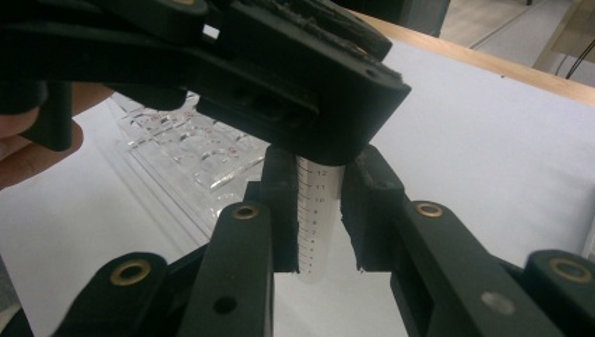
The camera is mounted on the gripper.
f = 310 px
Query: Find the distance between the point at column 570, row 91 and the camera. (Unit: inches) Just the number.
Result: 15.6
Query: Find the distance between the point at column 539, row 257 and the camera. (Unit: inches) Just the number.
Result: 2.4
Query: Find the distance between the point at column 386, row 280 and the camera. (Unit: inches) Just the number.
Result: 7.7
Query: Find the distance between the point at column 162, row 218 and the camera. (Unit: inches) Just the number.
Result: 8.9
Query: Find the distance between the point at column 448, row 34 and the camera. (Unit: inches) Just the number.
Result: 86.6
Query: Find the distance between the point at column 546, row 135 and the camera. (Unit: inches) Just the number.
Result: 11.8
